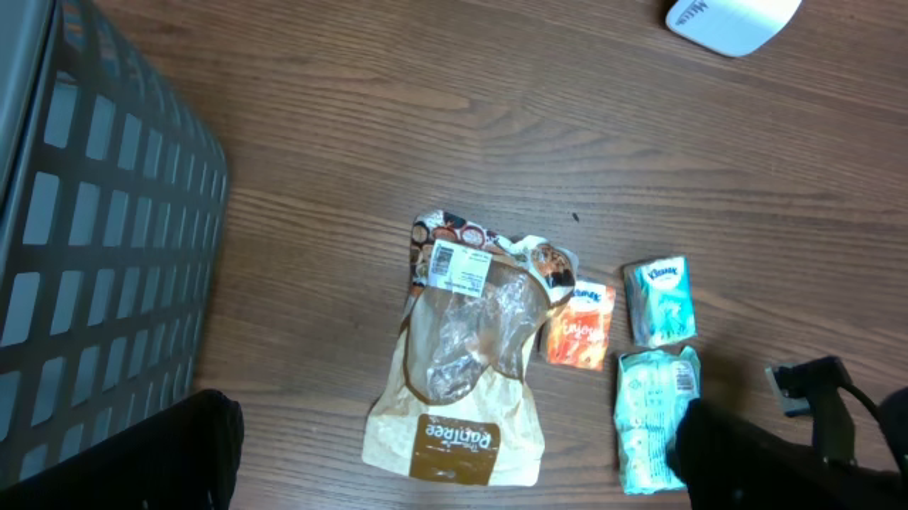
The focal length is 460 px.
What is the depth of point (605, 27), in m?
0.424
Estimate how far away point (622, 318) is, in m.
0.422
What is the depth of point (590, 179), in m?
0.420
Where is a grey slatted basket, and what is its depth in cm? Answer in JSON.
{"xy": [115, 182], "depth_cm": 20.9}
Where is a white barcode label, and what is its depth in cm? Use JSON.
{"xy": [458, 267], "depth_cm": 37.8}
